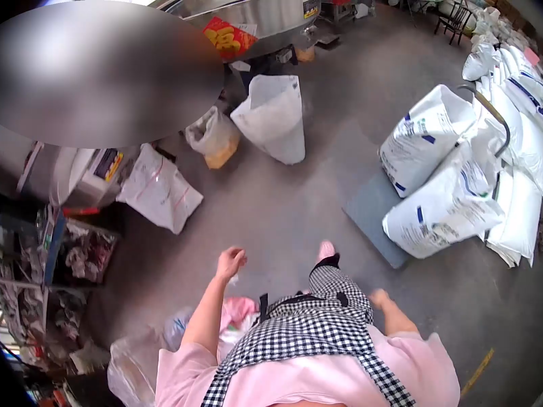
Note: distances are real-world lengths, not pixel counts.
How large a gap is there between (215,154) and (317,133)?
2.763ft

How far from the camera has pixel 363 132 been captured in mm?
1516

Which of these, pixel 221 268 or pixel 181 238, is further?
pixel 181 238

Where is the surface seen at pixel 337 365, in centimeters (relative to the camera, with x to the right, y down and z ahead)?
(7.4, 19.4, 18.4)

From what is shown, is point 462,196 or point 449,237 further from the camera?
point 449,237

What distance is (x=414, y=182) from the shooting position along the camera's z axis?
3.189 feet

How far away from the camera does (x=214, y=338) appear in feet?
1.312

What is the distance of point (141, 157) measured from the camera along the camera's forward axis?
43.37 inches

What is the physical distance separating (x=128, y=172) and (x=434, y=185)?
1623 mm

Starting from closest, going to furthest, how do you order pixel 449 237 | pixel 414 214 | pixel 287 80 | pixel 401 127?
pixel 449 237 → pixel 414 214 → pixel 401 127 → pixel 287 80

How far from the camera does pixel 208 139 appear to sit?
1355 millimetres

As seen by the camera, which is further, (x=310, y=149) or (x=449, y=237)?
(x=310, y=149)

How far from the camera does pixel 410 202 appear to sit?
34.79 inches

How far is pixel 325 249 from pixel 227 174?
933 millimetres

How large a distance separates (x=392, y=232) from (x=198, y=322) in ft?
3.535

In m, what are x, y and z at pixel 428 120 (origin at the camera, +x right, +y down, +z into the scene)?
(0.756, -0.422, 0.753)

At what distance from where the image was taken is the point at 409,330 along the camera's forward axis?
0.316 meters

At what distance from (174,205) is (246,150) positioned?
0.697 metres

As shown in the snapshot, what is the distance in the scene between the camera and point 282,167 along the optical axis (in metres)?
1.484

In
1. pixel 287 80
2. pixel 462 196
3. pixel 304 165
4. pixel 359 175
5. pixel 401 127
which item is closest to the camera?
pixel 462 196

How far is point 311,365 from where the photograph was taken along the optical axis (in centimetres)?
19.3

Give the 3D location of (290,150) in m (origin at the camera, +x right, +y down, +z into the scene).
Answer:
(0.116, -0.337, 1.293)

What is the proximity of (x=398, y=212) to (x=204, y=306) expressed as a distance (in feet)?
3.446
